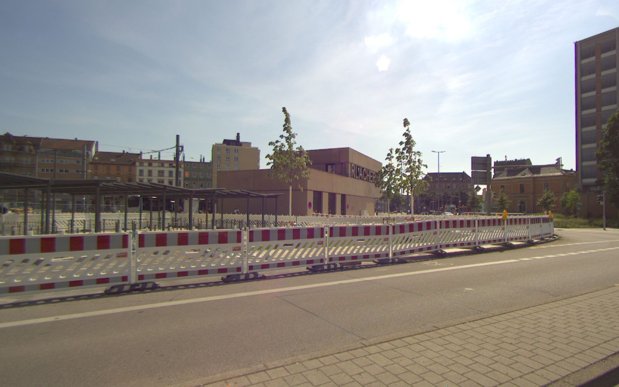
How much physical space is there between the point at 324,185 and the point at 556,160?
2182 cm

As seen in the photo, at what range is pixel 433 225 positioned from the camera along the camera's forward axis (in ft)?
35.9

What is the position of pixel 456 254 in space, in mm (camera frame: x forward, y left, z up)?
(10725, -4620, -1847)

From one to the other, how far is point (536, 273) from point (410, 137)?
11200 mm

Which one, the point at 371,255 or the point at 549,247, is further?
the point at 549,247

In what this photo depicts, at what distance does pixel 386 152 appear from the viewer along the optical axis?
23379mm

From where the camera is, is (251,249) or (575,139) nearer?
(251,249)

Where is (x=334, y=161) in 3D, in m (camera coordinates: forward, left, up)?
(35.97, -2.65, 3.19)

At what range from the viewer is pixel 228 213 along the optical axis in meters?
26.1

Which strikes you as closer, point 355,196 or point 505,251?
point 505,251

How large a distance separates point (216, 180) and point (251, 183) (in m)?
3.70

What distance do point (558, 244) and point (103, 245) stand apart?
15.4 meters

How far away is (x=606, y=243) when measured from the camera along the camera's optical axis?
13.5 meters

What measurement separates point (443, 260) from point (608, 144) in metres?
54.5

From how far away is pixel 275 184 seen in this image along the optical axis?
28.3 metres

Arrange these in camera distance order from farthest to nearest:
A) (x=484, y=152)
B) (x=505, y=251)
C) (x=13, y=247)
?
(x=484, y=152) → (x=505, y=251) → (x=13, y=247)

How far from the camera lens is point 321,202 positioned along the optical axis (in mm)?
29687

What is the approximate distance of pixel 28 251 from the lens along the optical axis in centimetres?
608

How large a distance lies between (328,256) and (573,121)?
89961 millimetres

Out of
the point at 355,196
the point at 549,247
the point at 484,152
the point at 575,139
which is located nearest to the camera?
the point at 549,247

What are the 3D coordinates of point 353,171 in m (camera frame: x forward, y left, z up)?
(37.18, -4.76, 2.33)

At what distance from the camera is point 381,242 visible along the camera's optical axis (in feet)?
46.9

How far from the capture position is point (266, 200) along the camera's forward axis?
28592 millimetres
